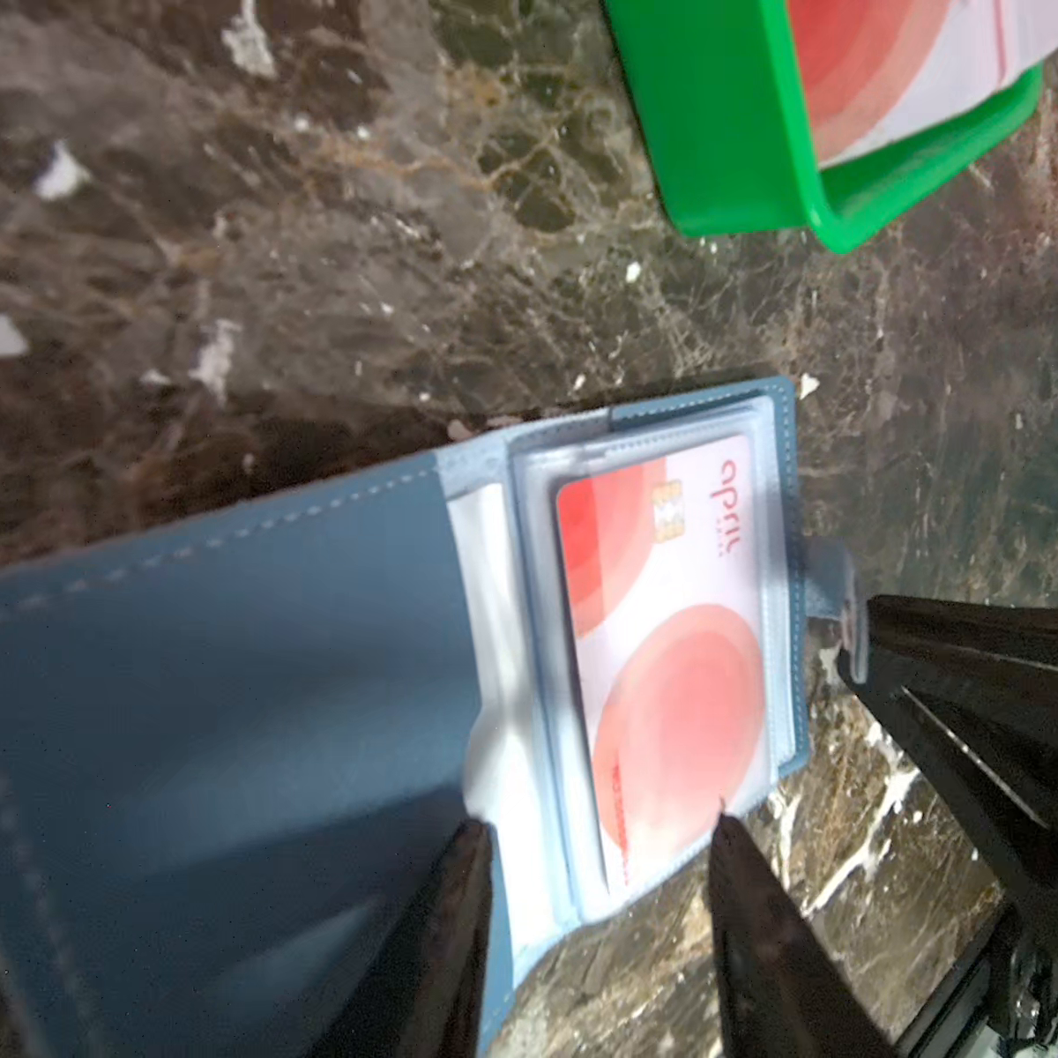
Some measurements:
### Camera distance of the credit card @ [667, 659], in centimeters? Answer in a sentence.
Looking through the camera, the credit card @ [667, 659] is about 12.3 cm away.

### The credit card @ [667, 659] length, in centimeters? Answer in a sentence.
Lengthwise, the credit card @ [667, 659] comes in at around 8.2 cm.

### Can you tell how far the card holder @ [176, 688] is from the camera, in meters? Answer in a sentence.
Relative to the camera, the card holder @ [176, 688] sits at a depth of 0.073 m.

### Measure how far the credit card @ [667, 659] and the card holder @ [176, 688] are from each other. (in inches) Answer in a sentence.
The real-world distance between the credit card @ [667, 659] and the card holder @ [176, 688] is approximately 3.3 in.

